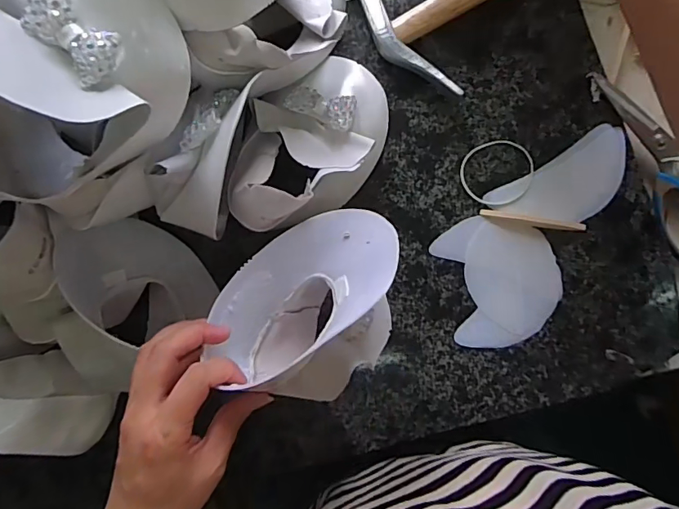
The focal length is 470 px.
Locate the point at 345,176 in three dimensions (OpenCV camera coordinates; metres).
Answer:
(0.005, -0.069, 0.412)

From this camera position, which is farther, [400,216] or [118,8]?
[400,216]

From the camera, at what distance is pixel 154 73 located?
1.014 ft

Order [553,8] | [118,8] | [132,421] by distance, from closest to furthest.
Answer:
[118,8], [132,421], [553,8]

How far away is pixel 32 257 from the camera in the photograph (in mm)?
349

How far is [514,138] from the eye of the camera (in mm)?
390

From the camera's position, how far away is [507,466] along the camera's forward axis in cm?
32.3

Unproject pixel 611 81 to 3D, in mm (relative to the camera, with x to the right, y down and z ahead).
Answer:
(224, -143, 384)

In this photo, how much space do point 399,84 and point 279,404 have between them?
0.30 metres

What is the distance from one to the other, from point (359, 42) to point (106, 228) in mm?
270

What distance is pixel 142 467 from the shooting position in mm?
293

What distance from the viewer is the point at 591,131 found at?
0.38 meters

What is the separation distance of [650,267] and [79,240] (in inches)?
18.08

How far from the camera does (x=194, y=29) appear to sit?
0.987 ft

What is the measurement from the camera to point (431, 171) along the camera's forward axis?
405 millimetres

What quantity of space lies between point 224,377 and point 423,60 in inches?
11.18

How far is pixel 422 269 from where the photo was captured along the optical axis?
0.41 m

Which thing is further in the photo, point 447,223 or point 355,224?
point 447,223

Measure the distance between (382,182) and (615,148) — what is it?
188mm

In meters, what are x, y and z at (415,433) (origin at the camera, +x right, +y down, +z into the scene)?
(0.067, 0.156, 0.423)

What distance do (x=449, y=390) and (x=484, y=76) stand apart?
0.27 m

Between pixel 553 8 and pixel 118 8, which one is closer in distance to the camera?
pixel 118 8

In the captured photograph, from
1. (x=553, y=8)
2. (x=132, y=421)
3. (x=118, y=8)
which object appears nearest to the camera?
(x=118, y=8)
